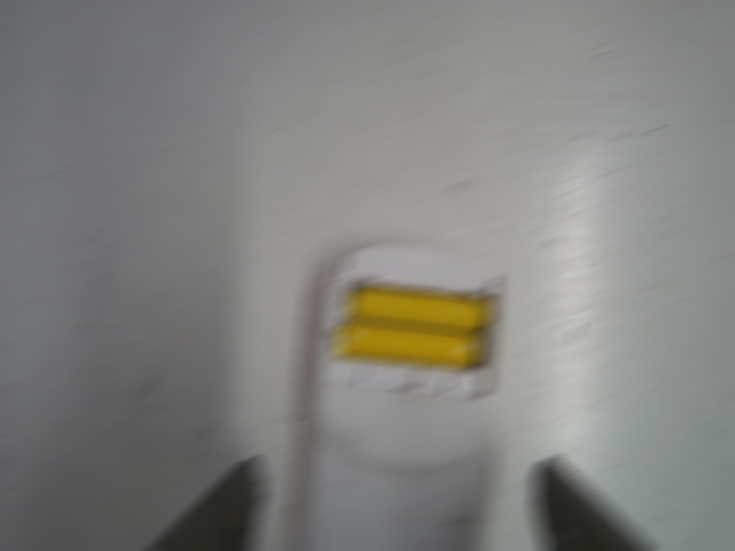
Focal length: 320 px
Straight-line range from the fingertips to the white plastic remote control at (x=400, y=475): 0.3 inches.
